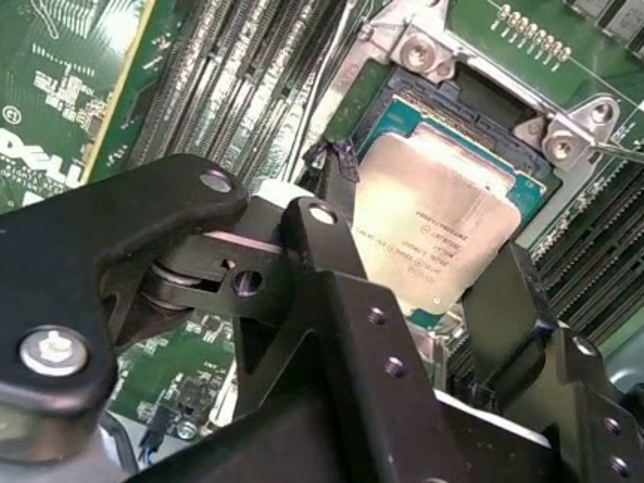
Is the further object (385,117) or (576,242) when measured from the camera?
(576,242)

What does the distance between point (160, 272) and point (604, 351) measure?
6.14 inches

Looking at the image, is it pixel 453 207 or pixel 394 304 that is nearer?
pixel 394 304

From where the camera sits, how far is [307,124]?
15.6 centimetres

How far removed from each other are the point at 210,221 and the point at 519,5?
0.319 ft

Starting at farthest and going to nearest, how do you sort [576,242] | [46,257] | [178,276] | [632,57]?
[576,242]
[632,57]
[178,276]
[46,257]

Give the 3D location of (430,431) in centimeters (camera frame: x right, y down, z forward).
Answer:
(1.3, 2.4, 7.1)

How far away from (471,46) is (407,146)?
34 millimetres

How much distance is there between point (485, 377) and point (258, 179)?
0.086 metres

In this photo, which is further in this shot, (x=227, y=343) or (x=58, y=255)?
(x=227, y=343)

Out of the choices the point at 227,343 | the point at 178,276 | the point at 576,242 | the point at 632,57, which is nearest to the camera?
the point at 178,276

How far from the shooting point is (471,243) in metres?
0.153

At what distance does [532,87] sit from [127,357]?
0.166 meters

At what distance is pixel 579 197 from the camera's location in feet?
0.552

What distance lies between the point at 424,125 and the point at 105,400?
0.106 m

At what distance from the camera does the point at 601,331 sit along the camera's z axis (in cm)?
18.8

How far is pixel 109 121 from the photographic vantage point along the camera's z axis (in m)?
0.138

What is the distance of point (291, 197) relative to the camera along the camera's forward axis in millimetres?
127

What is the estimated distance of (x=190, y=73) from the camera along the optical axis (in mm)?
161

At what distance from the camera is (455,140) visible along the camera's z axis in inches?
5.86

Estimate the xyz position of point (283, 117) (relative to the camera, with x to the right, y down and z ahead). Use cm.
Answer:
(-1.0, -3.4, 16.5)

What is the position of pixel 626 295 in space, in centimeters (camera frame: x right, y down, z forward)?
(9.8, 1.7, 18.1)

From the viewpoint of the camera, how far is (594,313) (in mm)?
186
